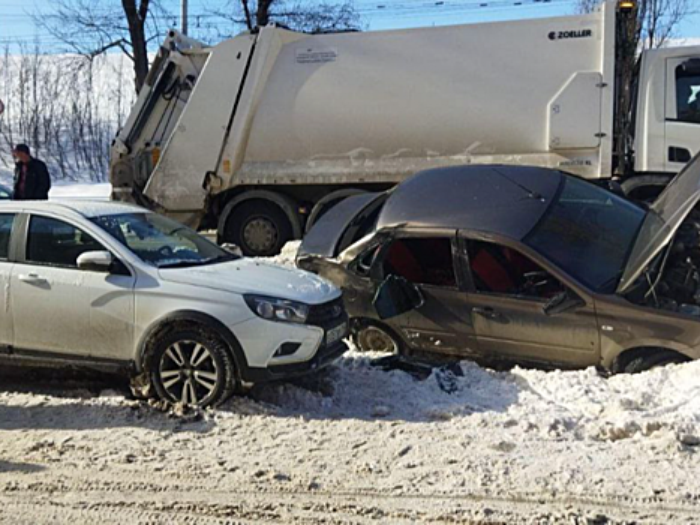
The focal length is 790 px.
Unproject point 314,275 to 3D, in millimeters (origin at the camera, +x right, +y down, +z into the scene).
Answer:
(-277, 98, 6046)

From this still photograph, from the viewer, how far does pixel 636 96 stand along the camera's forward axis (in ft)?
34.5

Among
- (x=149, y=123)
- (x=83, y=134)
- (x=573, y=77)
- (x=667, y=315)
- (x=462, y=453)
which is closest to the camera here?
(x=462, y=453)

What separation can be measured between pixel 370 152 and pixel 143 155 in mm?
3648

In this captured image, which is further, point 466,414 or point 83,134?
point 83,134

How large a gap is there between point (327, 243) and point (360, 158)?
4590 mm

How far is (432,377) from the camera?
5.74 m

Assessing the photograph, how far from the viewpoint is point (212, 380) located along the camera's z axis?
5256 millimetres

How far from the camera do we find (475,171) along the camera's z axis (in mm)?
6959

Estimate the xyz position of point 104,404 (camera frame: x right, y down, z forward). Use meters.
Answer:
(-1.69, 0.97, 5.36)

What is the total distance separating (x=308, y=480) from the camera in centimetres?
425

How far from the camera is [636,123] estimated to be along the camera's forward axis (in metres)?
10.4

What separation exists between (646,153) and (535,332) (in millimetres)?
5524

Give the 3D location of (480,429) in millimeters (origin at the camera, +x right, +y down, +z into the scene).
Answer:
(806, 1033, 4885)

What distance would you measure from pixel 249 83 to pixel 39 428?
7350mm

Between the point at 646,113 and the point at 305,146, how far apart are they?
15.2 feet

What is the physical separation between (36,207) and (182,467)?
8.31ft

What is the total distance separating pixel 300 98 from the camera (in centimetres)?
1126

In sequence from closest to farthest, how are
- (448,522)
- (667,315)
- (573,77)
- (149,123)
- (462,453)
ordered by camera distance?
(448,522) → (462,453) → (667,315) → (573,77) → (149,123)

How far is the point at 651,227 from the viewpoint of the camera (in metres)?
6.19

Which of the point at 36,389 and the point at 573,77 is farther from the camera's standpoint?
the point at 573,77

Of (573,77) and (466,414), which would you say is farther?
(573,77)

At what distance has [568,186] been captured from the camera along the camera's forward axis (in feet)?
22.4
